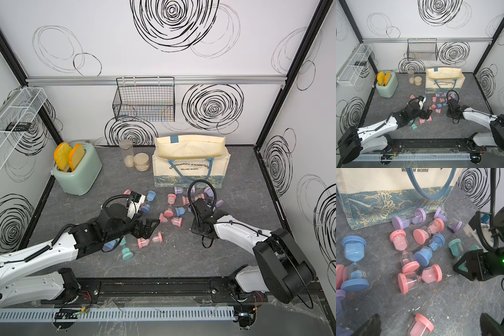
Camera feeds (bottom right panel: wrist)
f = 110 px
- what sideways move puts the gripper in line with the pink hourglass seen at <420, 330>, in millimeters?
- 18 mm to the left
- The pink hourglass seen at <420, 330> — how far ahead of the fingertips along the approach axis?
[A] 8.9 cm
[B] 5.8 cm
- B
